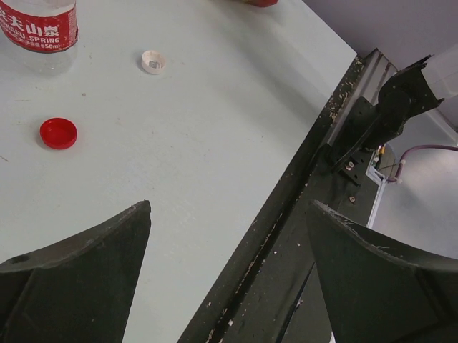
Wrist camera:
To help someone find the smooth red cap near (x=58, y=131), should I tell them to look right of the white cap near (x=153, y=61) in the image?
no

Measuring distance in pixels from the image's bottom edge, which of the white cap near (x=153, y=61) or the smooth red cap near (x=58, y=131) is closer?
the smooth red cap

Sorting detections by x descending, would the smooth red cap near (x=58, y=131) come before or after an object sitting exactly at the image centre?
after

Should an alarm that triggers when the white cap near (x=153, y=61) is right of the gripper in the camera view stay silent?
yes

